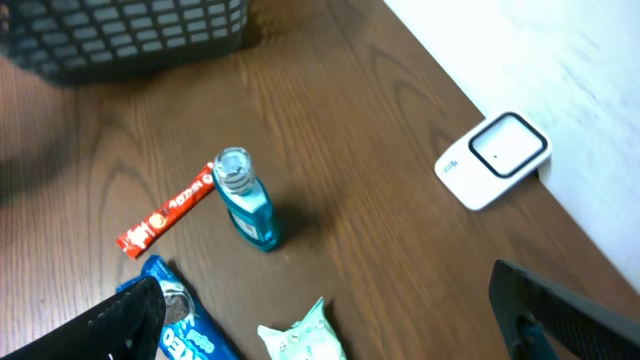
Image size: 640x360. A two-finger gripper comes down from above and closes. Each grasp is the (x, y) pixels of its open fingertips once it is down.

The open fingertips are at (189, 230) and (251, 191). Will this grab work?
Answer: No

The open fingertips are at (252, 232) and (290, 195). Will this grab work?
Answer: No

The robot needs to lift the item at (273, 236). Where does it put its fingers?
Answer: [[220, 205], [267, 171]]

